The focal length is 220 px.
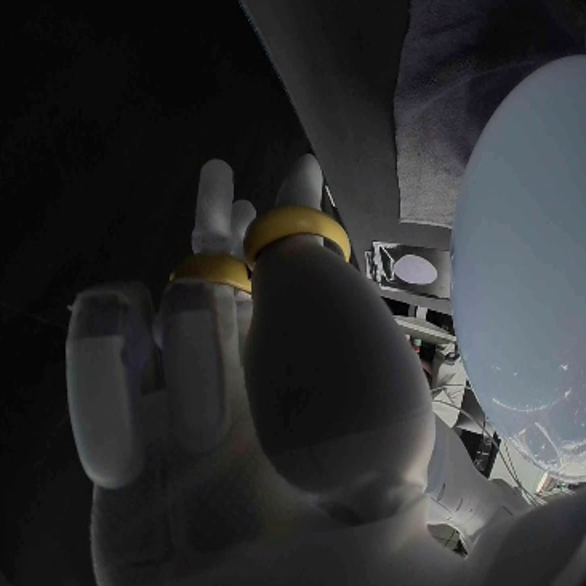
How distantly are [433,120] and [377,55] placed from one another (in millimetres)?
76

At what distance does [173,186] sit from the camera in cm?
38.6

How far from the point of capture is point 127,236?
324mm

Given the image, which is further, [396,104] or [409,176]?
[409,176]

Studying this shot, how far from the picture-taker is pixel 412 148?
0.643ft

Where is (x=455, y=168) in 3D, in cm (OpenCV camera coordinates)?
(18.8, -10.6, 18.9)

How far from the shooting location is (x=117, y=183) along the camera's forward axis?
28.3 cm

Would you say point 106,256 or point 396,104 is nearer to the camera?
point 396,104

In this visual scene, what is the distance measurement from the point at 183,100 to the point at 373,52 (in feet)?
1.361

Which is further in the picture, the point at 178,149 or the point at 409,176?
the point at 178,149

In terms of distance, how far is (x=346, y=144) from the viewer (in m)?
0.239

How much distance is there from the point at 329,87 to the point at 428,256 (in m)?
0.324

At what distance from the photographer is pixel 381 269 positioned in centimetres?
49.3

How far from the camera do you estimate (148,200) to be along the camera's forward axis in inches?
13.56

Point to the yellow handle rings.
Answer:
(297, 223)

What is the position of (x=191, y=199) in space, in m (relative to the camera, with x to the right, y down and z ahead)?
(-0.229, -0.167, 0.429)

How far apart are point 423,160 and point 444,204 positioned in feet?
0.246

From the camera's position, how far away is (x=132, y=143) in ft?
0.936
